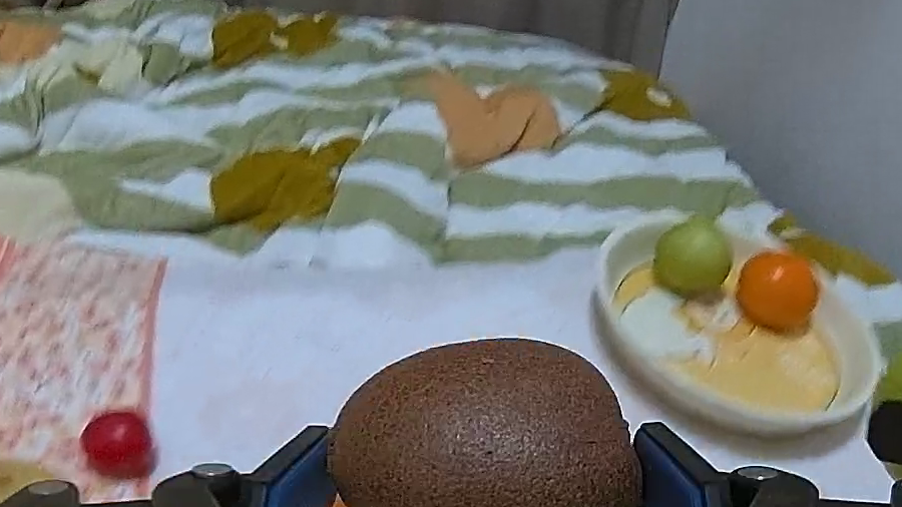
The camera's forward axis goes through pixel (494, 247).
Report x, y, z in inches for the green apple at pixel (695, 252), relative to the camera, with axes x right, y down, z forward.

5.4, -0.5, 19.1

